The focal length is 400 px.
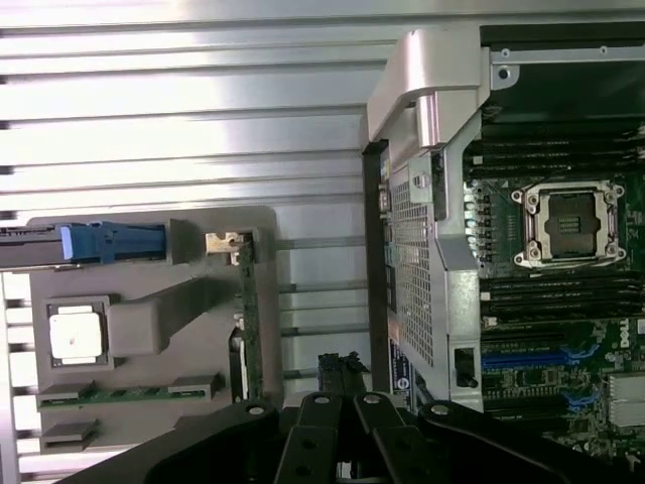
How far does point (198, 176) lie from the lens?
35.7cm

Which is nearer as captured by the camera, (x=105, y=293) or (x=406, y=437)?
(x=406, y=437)

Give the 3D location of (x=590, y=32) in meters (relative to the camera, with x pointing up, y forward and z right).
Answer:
(0.106, 0.194, 0.132)

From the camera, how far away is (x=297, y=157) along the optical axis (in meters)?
0.36

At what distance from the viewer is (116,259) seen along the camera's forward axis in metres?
0.24

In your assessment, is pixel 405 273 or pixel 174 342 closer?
pixel 405 273

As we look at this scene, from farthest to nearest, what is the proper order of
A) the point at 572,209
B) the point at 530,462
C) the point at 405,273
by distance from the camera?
the point at 572,209 > the point at 405,273 > the point at 530,462

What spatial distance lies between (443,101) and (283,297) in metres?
0.23

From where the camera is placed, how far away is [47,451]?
12.94 inches

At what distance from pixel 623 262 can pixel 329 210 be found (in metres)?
0.27

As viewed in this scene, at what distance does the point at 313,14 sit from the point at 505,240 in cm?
26.4

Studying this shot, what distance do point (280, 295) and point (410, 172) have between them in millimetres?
195

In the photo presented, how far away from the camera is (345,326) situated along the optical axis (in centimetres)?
36.4

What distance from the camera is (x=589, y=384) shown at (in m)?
0.35

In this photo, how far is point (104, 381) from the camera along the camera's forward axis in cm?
35.0

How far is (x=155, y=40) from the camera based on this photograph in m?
0.35

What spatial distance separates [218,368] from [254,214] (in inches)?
5.60

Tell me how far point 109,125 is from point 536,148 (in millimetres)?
380

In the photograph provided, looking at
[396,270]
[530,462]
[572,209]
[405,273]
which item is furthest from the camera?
[572,209]

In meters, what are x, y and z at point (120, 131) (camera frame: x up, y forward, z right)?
(0.104, 0.355, -0.181)

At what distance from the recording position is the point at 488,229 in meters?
0.34

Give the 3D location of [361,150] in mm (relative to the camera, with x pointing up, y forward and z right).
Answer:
(87, 359, 36)
